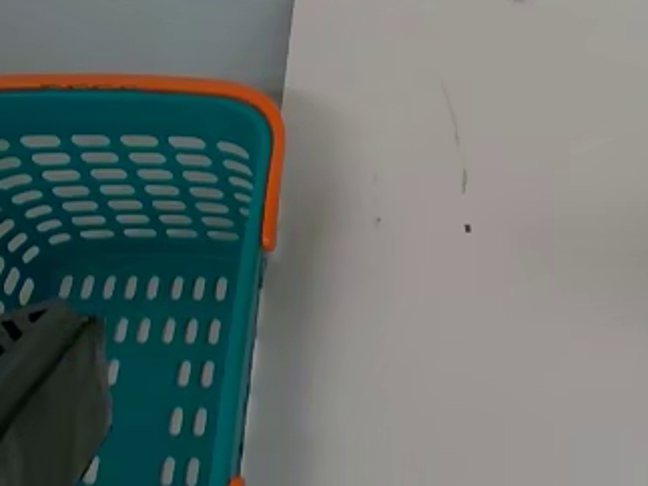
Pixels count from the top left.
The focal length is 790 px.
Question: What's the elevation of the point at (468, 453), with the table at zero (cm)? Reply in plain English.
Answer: Relative to the table, the height of the point at (468, 453) is 0.0 centimetres.

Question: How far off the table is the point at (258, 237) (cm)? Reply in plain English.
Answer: Measured up from the table, the point at (258, 237) is at 6.6 centimetres.

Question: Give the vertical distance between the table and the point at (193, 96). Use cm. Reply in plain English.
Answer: Relative to the table, the height of the point at (193, 96) is 4.5 centimetres.

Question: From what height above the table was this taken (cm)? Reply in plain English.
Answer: The camera is 44.1 centimetres above the table.

